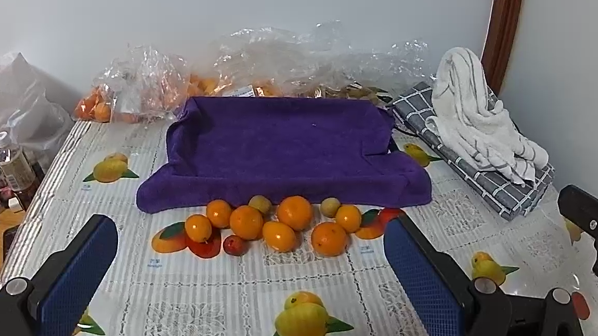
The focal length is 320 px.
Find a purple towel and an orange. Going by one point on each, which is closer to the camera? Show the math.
Purple towel: at (232, 149), depth ~ 48.9 cm
Orange: at (296, 210), depth ~ 35.6 cm
Depths: 35.6 < 48.9
Closer: orange
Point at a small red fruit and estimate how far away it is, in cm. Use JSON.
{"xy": [235, 245], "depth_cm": 33.3}
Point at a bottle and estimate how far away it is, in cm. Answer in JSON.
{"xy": [12, 163], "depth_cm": 46.0}
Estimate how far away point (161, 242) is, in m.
0.35
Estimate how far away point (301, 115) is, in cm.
56.0
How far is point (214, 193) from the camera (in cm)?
39.4
